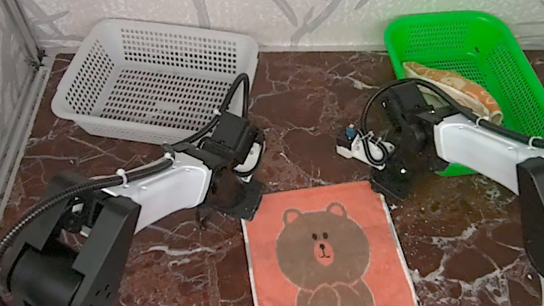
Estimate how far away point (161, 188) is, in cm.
60.4
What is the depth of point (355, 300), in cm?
88.0
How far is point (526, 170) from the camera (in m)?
0.56
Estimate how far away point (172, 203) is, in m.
0.64
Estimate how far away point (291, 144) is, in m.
1.09
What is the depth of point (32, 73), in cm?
126.5
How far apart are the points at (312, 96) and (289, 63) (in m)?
0.10
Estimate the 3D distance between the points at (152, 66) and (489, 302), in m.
0.79
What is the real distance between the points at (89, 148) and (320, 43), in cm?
55.7
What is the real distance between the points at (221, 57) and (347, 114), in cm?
28.8
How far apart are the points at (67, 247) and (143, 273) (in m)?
0.42
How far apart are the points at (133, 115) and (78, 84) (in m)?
0.12
